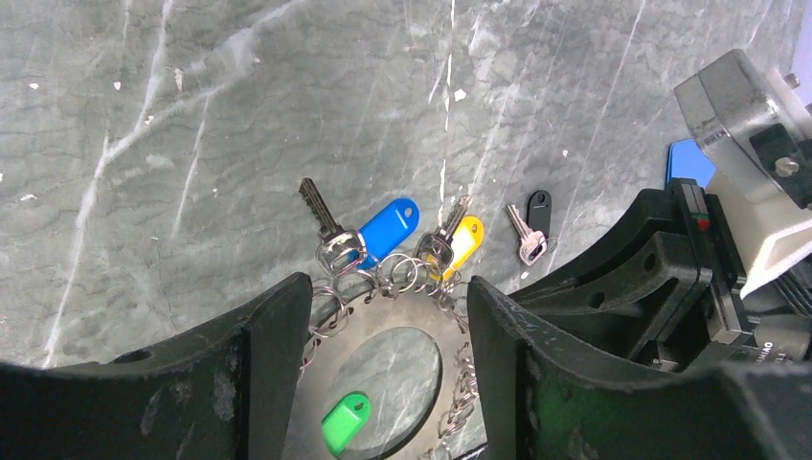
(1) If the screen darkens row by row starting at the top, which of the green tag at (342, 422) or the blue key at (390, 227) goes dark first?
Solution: the blue key
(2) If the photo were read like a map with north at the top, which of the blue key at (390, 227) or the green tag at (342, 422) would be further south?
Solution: the green tag
